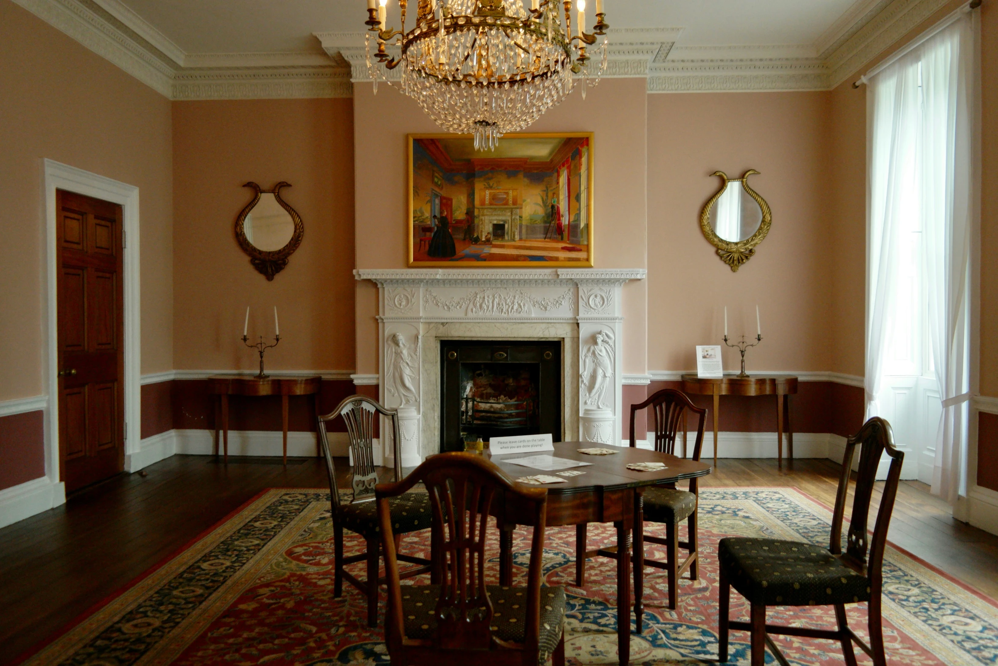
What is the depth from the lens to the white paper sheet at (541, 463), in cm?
287.5
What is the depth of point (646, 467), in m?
2.79
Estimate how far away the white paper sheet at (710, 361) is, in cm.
592.2
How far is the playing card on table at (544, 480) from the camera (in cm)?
251.6
